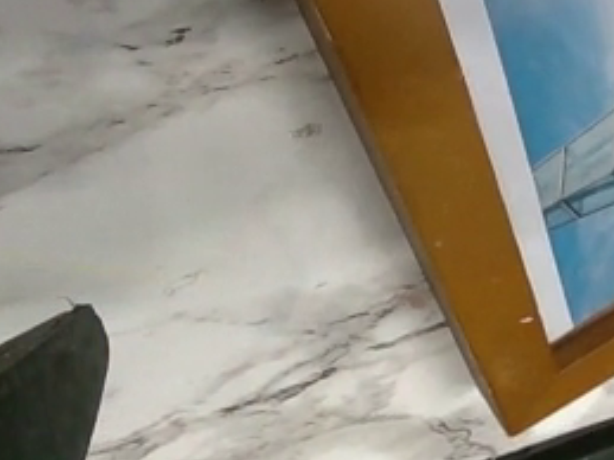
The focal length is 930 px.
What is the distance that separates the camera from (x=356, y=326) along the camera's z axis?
0.768 feet

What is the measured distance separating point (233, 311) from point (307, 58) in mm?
66

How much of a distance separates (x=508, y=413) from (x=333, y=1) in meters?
0.144

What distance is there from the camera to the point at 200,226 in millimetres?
193

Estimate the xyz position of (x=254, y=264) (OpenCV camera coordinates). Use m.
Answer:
(-0.011, 0.007, 0.206)

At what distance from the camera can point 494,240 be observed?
0.206m

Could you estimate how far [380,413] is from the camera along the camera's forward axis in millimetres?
266

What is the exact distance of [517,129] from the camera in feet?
0.623

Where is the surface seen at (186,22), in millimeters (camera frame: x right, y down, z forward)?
(-20, -35, 161)

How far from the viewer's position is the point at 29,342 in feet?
0.425

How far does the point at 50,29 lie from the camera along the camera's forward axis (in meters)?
0.154

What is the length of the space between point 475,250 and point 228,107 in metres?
0.065

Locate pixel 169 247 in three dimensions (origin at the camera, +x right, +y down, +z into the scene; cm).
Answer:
(-2.8, 0.4, 19.4)

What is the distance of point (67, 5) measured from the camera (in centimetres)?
15.2

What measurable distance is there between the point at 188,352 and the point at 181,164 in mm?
54

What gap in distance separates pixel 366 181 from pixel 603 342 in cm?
9.5

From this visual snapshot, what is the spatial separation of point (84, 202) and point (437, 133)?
0.068 meters

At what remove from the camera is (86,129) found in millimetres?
169
